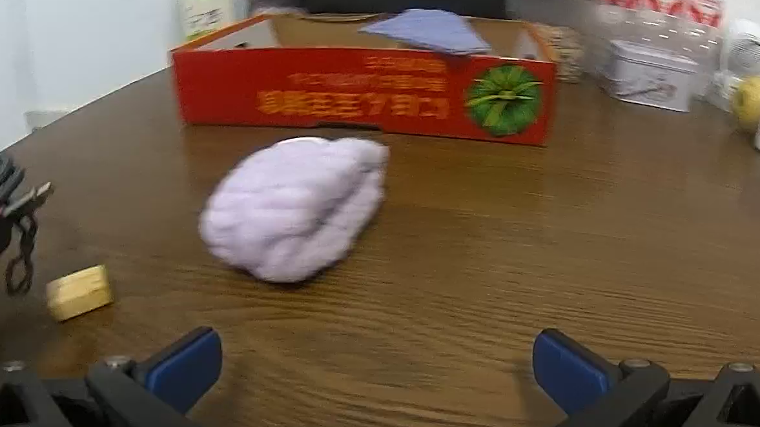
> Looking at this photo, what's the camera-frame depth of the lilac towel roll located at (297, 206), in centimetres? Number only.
20.4
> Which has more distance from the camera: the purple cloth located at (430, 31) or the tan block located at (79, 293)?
purple cloth
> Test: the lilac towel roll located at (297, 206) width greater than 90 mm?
no
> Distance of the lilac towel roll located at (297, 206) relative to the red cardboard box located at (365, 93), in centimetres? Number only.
18.9
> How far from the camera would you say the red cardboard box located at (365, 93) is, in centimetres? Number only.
36.7
